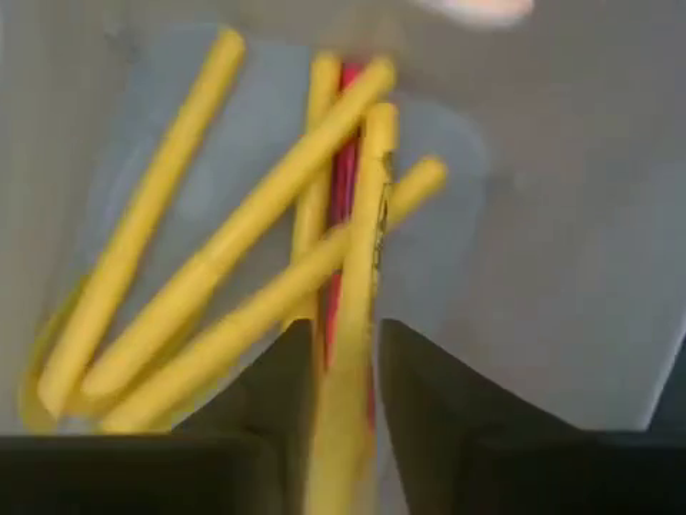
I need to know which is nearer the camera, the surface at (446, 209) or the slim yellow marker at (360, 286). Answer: The slim yellow marker at (360, 286).
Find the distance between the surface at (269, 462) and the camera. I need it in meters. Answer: Approx. 0.045m.
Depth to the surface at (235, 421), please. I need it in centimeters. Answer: Approx. 5.9cm.
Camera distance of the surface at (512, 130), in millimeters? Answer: Approx. 147mm.
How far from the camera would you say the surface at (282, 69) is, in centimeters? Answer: Approx. 14.8cm.
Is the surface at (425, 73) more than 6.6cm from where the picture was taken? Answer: Yes.
